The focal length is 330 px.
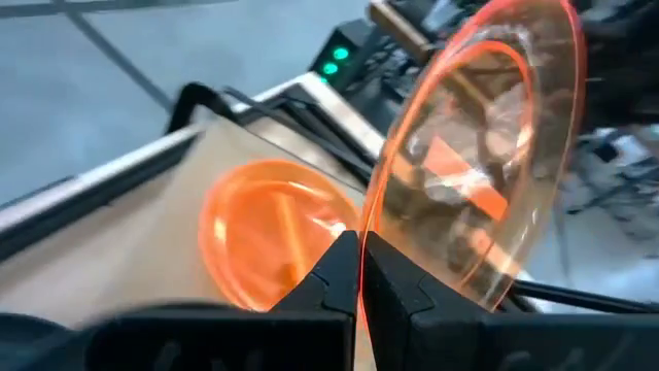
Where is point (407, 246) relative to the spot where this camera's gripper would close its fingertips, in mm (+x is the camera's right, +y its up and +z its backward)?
(22, -6, -31)

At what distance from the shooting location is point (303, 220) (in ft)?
0.999

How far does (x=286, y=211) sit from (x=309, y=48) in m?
2.796

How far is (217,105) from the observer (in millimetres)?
489

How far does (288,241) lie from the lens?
0.926ft

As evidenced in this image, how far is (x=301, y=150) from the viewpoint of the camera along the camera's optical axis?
58.2 cm

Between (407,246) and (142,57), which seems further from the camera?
(142,57)

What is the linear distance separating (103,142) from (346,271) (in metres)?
1.586

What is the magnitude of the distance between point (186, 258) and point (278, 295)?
7.0 cm

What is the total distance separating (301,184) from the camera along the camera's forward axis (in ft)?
1.046

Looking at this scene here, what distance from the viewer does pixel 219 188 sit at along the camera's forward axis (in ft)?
0.879

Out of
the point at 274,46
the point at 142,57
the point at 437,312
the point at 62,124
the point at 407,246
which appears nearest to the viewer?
the point at 437,312

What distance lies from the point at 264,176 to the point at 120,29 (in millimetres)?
2003

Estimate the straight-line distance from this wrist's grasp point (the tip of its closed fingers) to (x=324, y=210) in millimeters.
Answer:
213

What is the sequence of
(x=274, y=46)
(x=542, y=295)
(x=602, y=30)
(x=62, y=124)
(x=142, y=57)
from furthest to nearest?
1. (x=274, y=46)
2. (x=142, y=57)
3. (x=62, y=124)
4. (x=542, y=295)
5. (x=602, y=30)

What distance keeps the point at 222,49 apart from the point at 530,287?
7.161ft

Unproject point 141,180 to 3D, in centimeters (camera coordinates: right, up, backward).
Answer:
(-22.9, 0.9, -39.9)

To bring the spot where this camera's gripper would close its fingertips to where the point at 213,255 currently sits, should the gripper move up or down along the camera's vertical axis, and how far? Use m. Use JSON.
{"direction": "down", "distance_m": 0.027}

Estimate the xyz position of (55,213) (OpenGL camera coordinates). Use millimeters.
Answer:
(-273, -25, -325)

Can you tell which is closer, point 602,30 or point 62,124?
point 602,30

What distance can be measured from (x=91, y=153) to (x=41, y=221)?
1.188m

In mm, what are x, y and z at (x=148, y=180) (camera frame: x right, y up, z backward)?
(-224, 9, -406)

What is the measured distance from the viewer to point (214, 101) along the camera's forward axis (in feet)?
1.605

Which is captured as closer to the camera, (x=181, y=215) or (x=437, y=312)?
(x=437, y=312)

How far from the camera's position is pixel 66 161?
48.00 inches

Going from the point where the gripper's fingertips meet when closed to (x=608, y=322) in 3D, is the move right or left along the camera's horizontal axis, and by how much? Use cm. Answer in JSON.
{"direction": "right", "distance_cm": 1.9}

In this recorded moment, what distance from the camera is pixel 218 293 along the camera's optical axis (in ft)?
0.752
